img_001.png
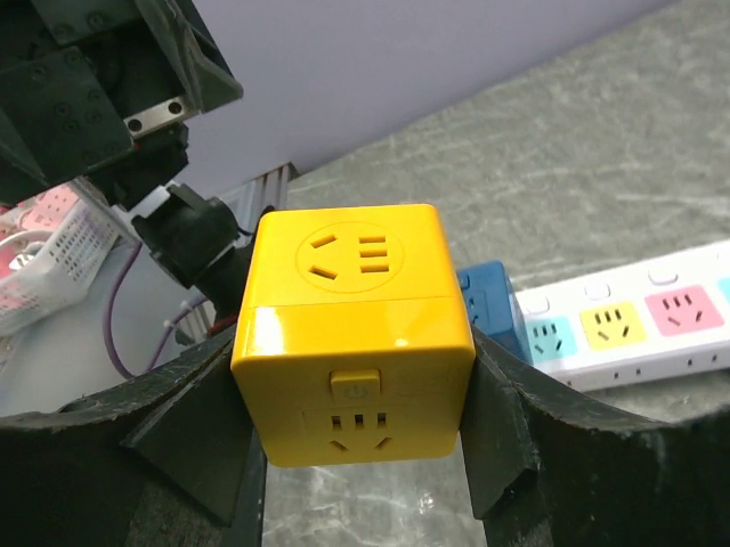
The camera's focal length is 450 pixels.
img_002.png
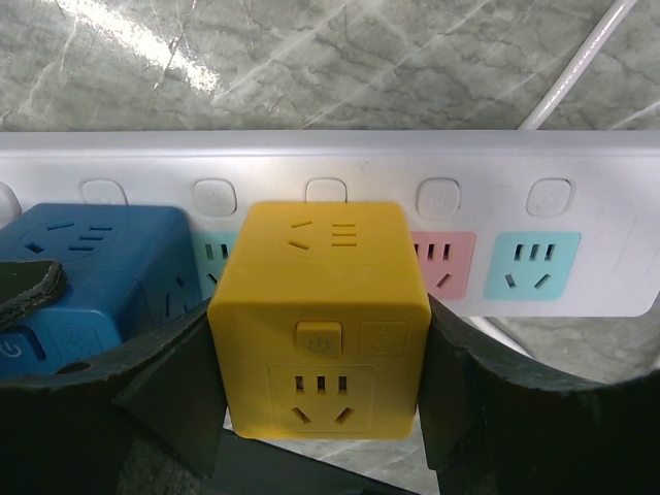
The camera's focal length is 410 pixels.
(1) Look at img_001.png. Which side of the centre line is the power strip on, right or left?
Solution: right
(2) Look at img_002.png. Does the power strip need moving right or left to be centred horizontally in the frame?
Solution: left
